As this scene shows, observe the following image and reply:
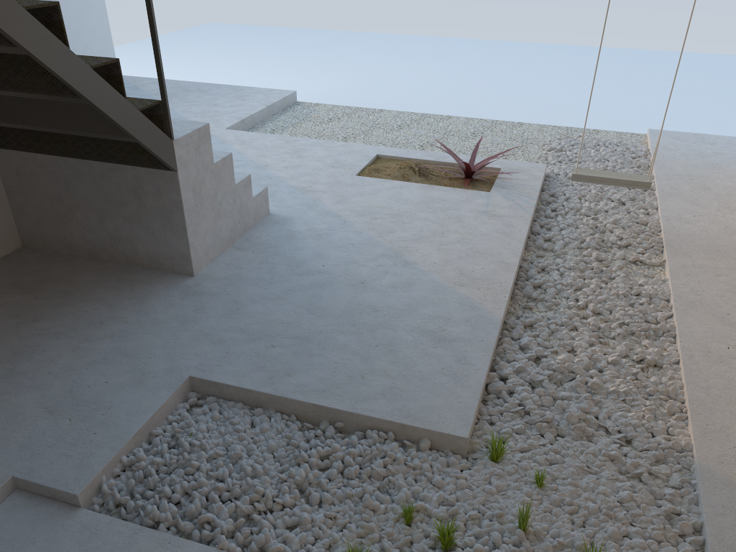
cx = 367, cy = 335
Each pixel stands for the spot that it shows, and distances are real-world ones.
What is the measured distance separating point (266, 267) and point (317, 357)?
3.05 ft

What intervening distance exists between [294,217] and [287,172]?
0.86 m

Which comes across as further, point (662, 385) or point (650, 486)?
point (662, 385)

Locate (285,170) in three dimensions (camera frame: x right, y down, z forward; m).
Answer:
(-0.63, -1.27, 4.86)

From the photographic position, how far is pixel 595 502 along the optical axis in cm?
224

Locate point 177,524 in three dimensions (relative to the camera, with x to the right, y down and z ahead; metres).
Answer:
(-0.64, 0.64, 2.14)

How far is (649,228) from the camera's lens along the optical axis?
426cm

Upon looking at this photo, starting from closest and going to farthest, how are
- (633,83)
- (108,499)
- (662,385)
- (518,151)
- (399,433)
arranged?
1. (108,499)
2. (399,433)
3. (662,385)
4. (518,151)
5. (633,83)

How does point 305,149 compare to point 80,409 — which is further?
point 305,149

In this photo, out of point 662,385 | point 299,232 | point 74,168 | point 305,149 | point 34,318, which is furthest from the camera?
point 305,149

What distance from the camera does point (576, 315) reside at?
3315mm

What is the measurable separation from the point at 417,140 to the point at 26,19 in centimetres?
421

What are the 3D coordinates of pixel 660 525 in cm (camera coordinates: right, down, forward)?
(99, 64, 214)

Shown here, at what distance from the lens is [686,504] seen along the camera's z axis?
88.7 inches

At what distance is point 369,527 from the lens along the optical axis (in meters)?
2.11

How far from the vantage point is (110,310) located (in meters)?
3.13

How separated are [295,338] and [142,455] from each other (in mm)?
886

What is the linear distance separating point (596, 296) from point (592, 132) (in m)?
3.40

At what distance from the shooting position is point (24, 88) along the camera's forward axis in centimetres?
251

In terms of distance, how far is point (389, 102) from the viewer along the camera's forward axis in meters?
9.77

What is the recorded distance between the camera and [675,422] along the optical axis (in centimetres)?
259

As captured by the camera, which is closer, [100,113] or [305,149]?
[100,113]

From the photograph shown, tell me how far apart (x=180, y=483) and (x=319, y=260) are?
5.56 feet
